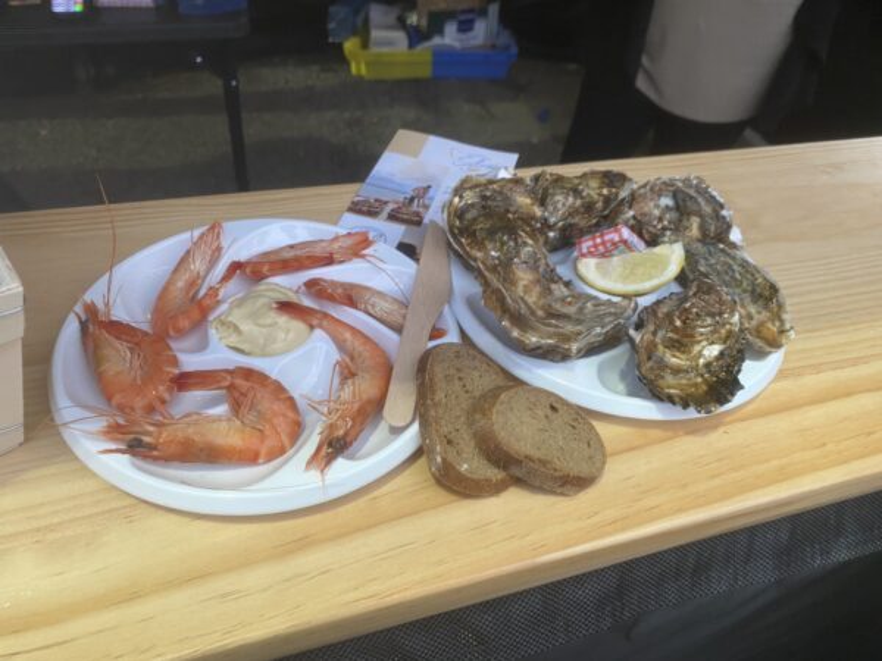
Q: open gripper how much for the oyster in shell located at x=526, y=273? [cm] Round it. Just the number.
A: 6
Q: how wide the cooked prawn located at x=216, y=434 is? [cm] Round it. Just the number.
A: 6
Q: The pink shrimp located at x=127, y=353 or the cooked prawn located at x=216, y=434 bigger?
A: pink shrimp
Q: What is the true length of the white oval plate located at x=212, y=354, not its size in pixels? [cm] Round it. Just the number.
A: 28
